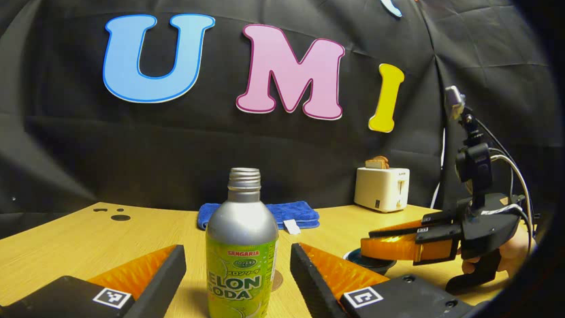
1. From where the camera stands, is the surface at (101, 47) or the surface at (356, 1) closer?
surface at (101, 47)
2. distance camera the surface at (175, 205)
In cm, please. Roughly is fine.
55
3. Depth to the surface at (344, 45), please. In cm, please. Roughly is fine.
66
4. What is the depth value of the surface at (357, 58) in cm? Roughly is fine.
69
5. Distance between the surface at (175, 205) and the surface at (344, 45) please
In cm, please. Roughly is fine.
82
